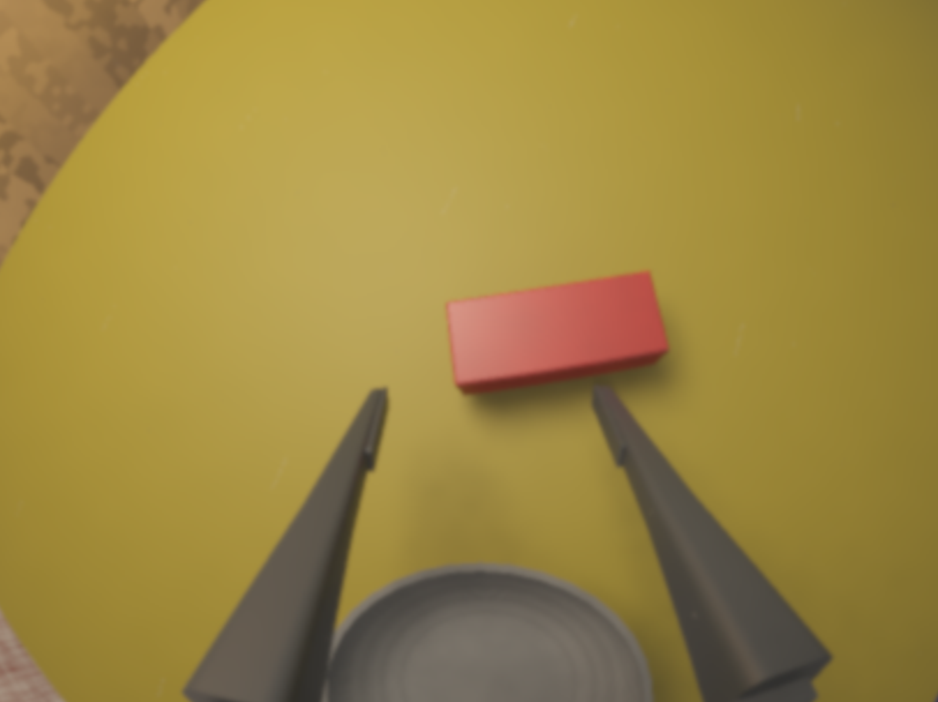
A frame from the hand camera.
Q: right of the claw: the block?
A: Yes.
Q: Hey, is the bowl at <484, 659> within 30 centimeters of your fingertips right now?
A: Yes.
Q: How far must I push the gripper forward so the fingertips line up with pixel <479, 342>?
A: Approx. 2.6 centimeters.
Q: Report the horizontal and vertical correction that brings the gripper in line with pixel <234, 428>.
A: 12.2 centimeters to the left, then 4.6 centimeters down.
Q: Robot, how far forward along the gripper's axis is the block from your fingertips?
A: Approx. 2.4 centimeters.
